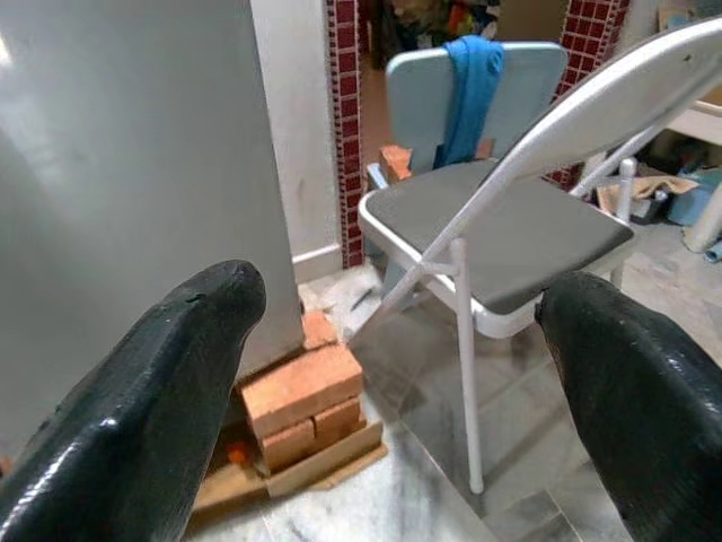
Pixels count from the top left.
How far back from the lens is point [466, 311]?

approximately 651 mm

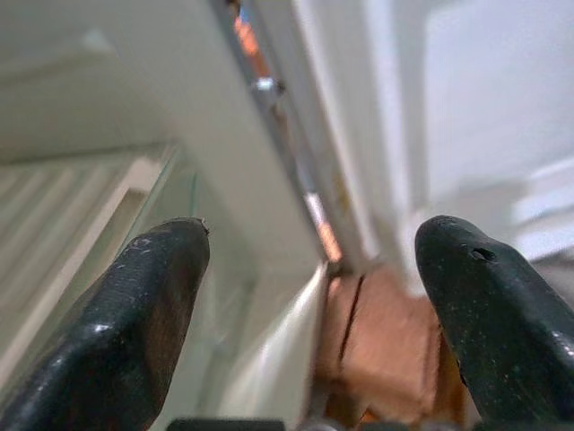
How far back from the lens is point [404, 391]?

approximately 435 mm

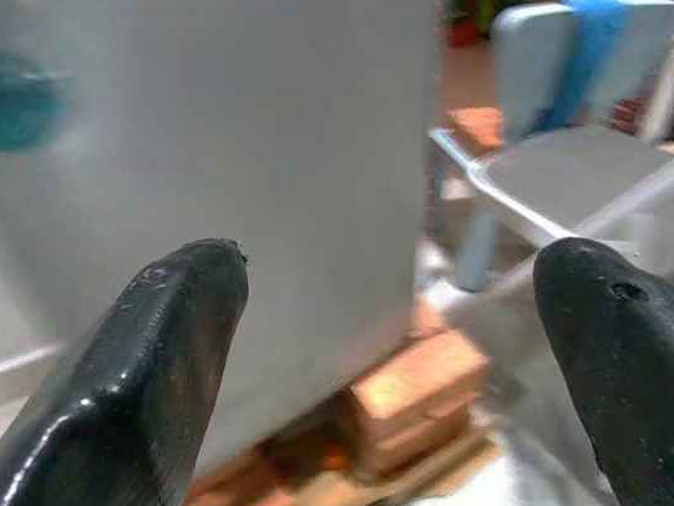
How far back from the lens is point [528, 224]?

approximately 770 mm

